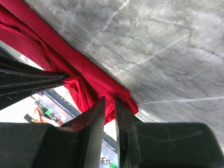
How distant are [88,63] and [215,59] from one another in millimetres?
103

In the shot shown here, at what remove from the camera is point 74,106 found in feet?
1.10

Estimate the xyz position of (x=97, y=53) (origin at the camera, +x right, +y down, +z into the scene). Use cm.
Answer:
(-1.6, -2.6, 12.2)

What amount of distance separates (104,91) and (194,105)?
8.0 centimetres

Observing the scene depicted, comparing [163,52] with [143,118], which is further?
[143,118]

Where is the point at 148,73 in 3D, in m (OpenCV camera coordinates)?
(0.025, -0.007, 0.101)

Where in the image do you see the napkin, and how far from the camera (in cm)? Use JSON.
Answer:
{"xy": [87, 73], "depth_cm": 13.7}

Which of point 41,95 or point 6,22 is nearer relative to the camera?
point 6,22

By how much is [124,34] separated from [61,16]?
0.208ft

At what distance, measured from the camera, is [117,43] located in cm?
9.8

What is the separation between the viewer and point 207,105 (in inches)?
3.48

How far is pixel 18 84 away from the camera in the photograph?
12.2 cm

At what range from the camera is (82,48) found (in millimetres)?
130

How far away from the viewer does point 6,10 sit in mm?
153

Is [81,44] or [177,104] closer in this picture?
[177,104]

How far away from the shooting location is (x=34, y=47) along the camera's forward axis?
0.574 feet

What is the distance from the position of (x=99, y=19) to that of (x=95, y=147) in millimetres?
84

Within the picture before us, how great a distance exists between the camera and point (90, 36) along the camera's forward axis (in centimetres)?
11.2
